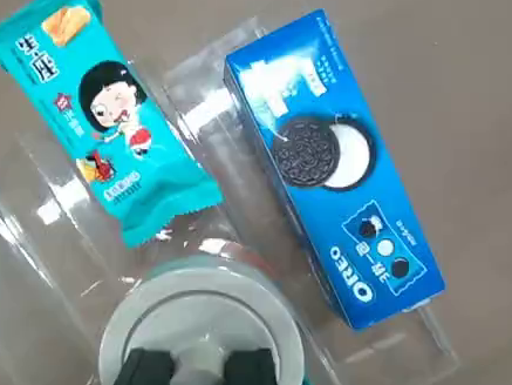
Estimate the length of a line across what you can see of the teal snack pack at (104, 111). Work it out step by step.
Physical span ≈ 11.7 cm
Endpoints: (31, 3), (174, 215)
Span in the image = √((174 − 31)² + (215 − 3)²) = 256 px
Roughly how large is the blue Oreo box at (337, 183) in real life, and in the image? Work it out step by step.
Physical span ≈ 17.3 cm
Endpoints: (268, 34), (397, 312)
Span in the image = √((397 − 268)² + (312 − 34)²) = 306 px
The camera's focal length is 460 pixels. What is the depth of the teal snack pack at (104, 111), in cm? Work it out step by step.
Depth = focal length × physical span / span in the image = 460 × 11.7 / 256 = 21.0 cm
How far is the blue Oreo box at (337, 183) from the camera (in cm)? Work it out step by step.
Depth = focal length × physical span / span in the image = 460 × 17.3 / 306 = 26.0 cm
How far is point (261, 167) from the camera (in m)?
0.332
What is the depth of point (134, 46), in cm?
32.4
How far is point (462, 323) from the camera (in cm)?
35.5
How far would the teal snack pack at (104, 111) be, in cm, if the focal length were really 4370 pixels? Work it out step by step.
Depth = focal length × physical span / span in the image = 4370 × 11.7 / 256 = 199.7 cm
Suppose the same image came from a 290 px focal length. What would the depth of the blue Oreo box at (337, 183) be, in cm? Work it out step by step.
Depth = focal length × physical span / span in the image = 290 × 17.3 / 306 = 16.4 cm
